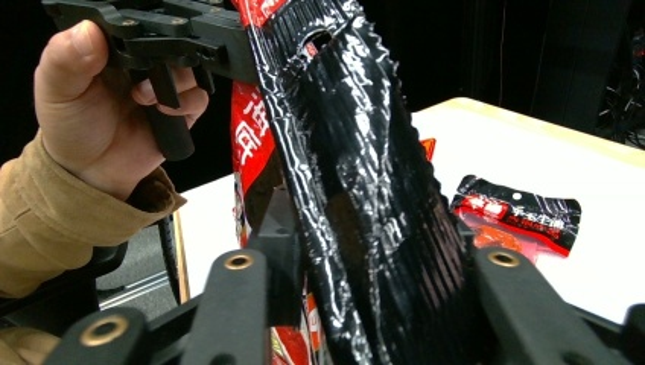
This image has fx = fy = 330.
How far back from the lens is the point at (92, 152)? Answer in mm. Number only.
223

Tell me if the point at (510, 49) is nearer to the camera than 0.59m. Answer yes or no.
No

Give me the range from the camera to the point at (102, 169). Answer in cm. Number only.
23.8

